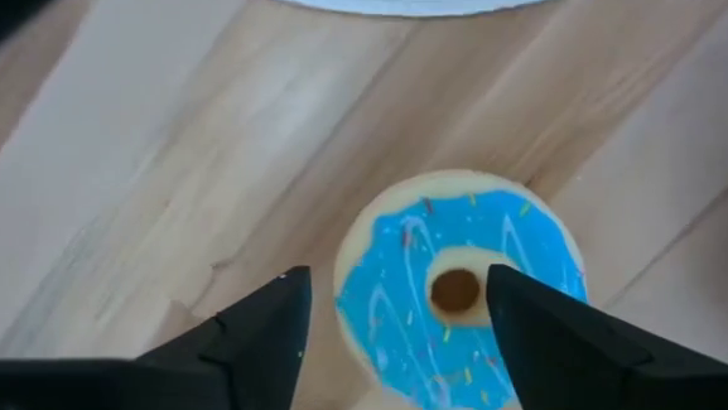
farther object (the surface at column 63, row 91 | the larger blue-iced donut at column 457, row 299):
The surface at column 63, row 91
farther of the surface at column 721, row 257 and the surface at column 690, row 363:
The surface at column 721, row 257
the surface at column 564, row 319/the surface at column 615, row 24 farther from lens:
The surface at column 615, row 24
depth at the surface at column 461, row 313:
12.8 cm
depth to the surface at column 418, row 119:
14.7 cm
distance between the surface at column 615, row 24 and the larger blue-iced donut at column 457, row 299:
10.7 cm
